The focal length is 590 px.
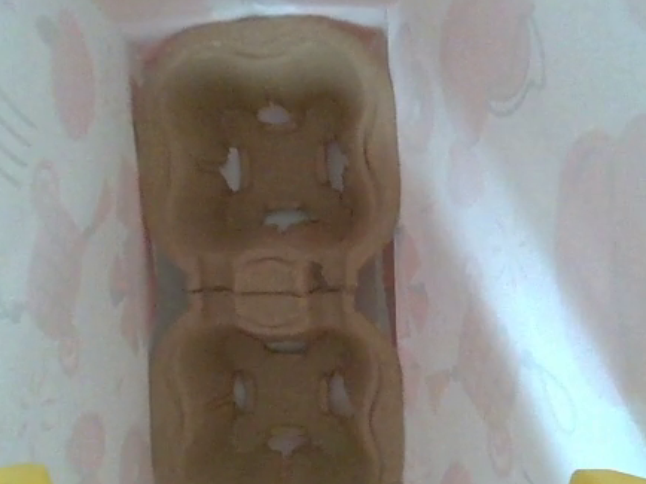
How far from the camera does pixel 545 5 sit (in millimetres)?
141

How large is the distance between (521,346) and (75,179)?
0.452 feet

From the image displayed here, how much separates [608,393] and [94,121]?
0.169 m

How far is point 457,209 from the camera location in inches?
7.60

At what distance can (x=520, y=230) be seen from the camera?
0.520 ft

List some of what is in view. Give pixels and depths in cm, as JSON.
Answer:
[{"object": "brown pulp two-cup carrier", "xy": [270, 280], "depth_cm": 24.2}]

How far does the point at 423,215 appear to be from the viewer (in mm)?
218

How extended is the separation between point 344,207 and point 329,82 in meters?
0.057

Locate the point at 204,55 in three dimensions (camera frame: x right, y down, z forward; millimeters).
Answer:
(-48, -74, 236)

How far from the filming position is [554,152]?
0.462ft

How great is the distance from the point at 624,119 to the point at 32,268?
5.46 inches

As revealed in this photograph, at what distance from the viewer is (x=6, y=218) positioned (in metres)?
0.133

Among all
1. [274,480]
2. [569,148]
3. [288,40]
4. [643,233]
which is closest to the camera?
[643,233]

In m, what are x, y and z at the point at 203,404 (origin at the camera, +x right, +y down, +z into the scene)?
(-0.054, 0.073, 0.258)

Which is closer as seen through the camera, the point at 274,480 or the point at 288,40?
the point at 288,40

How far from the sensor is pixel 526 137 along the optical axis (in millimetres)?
153

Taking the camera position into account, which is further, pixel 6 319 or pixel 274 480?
pixel 274 480

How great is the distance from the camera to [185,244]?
24.3 centimetres
